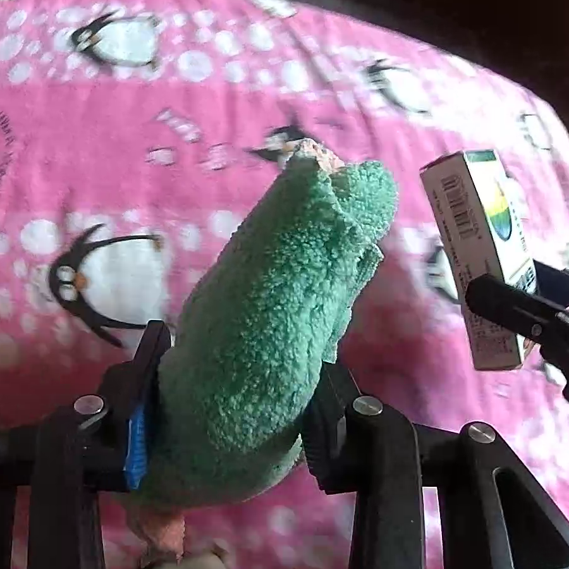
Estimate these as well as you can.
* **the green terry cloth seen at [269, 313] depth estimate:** 0.084 m.
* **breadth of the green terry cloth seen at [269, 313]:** 0.036 m.
